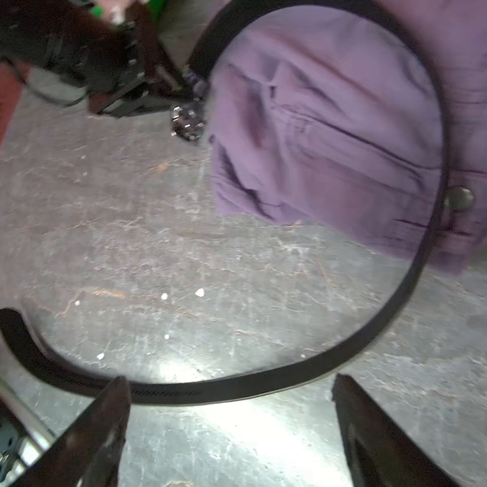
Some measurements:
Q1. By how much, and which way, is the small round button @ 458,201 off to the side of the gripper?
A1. right 175 millimeters

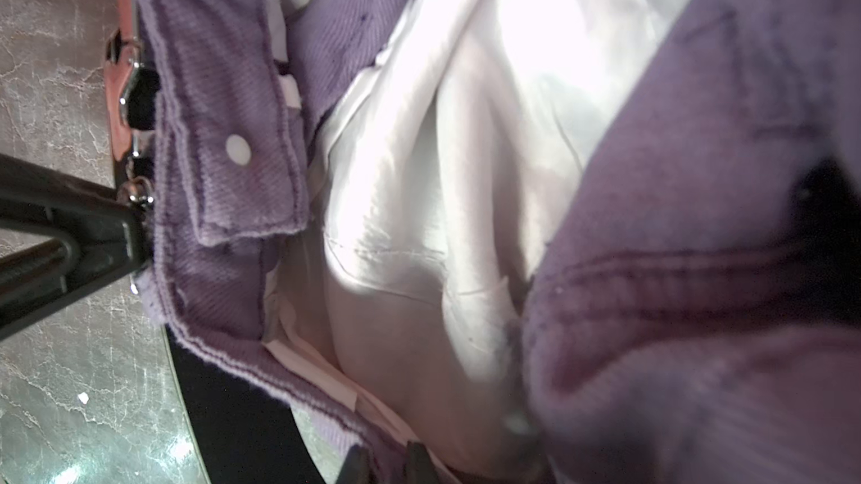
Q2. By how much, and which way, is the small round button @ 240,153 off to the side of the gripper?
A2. left 39 millimeters

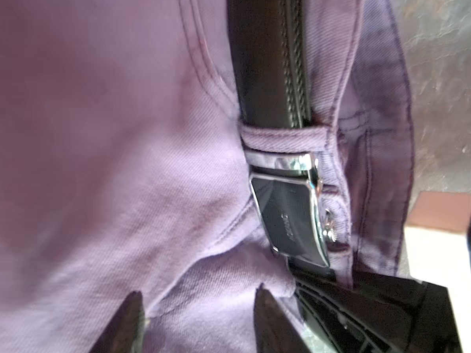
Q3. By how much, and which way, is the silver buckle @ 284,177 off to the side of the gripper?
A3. right 45 millimeters

